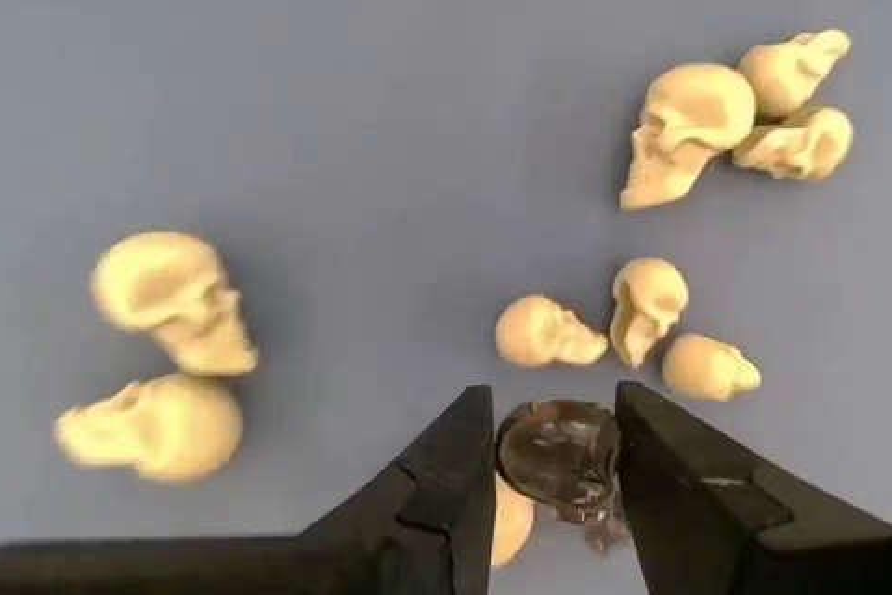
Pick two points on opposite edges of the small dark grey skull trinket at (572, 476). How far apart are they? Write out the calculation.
Actual size ~ 1.7 cm
Edge pixels: (507, 483), (615, 472)
Size in pixels = sqrt((615 - 507)**2 + (483 - 472)**2) = 109 px
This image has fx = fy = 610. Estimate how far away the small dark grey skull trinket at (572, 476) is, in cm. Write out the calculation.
Depth = focal length * actual size / size in pixels = 610 * 1.7 / 109 = 9.5 cm
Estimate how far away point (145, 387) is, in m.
0.121
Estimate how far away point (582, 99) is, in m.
0.133
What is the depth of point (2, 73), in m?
0.118
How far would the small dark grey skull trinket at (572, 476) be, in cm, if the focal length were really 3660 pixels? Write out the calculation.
Depth = focal length * actual size / size in pixels = 3660 * 1.7 / 109 = 57.1 cm
